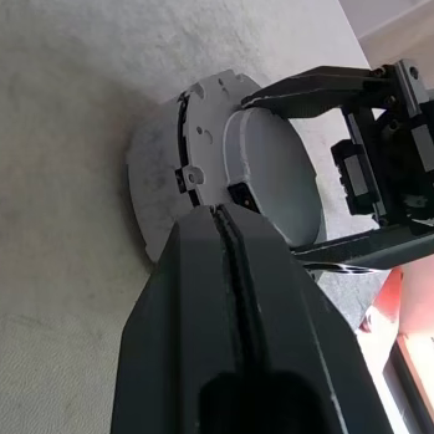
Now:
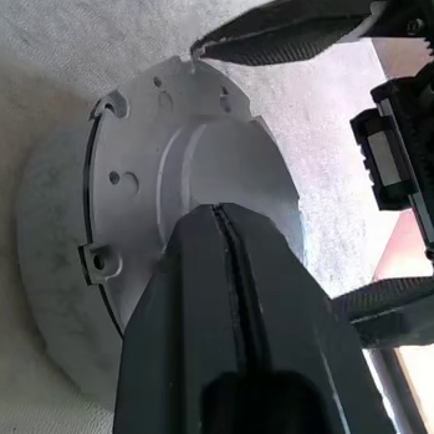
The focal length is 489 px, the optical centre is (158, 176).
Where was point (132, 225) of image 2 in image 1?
[209, 172]
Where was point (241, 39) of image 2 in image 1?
moved
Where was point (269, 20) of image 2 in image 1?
moved
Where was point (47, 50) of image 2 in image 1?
[140, 74]
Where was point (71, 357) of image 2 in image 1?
hidden
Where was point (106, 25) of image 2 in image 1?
[174, 61]
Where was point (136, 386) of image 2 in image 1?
on the gripper
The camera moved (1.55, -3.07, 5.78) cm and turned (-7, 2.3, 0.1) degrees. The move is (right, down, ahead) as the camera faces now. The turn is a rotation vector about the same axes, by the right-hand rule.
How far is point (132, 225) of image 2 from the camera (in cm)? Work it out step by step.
Same point in image 1: (209, 172)
Lens distortion: small
With the camera's turn undone = (209, 172) rotated by (7, -2.3, -0.1) degrees = (189, 112)
Shift in y = 112 - 225 = -113 px
Pixels from centre = 112 - 176 = -64 px
Depth = (focal length · move down - pixels from centre · move ahead) / shift = (489 · (-3.07) - (-64) · 5.78) / (-113) = (-1501.23 - (-369.92)) / (-113) = -1131.31 / (-113) = 10.0 cm
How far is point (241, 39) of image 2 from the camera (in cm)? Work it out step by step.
Same point in image 1: it moved, so can't triangulate
Depth by eye ≈ 13.9 cm
